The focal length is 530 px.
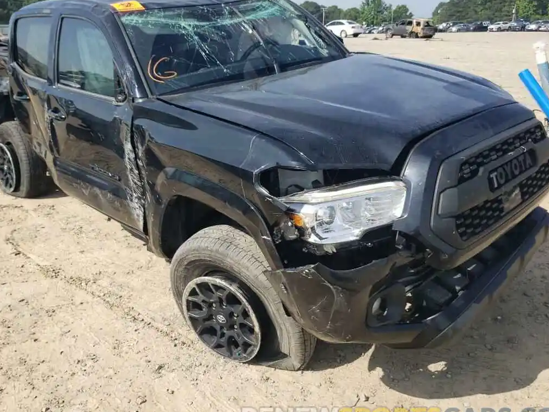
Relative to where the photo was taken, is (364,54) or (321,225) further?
(364,54)

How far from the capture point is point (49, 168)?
179 inches

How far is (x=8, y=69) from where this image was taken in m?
4.82

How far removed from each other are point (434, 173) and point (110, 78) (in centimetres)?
217

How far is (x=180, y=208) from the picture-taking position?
10.3 ft

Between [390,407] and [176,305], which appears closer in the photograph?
[390,407]

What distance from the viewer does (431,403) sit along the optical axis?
2.80 metres

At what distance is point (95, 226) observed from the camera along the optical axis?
5.03 meters

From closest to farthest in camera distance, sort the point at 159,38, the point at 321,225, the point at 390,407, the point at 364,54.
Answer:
the point at 321,225, the point at 390,407, the point at 159,38, the point at 364,54

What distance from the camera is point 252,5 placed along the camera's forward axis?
403cm

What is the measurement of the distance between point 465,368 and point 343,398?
2.37ft

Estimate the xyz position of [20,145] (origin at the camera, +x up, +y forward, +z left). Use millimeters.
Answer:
(610, 5251, 2549)

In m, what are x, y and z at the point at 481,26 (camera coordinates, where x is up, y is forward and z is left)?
(21.00, 63.03, -24.28)

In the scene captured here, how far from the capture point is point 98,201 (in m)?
3.91

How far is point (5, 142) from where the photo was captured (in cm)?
546

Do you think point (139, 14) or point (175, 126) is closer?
point (175, 126)

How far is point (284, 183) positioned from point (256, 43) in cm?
169

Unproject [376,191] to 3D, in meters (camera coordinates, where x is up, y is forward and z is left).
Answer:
(0.06, 2.35, -0.44)

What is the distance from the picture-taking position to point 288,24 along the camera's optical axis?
4054 mm

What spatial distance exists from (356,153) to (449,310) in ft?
2.75

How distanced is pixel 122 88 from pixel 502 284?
243 cm

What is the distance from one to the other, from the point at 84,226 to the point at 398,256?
3.57 meters

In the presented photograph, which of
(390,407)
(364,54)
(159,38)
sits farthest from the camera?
(364,54)
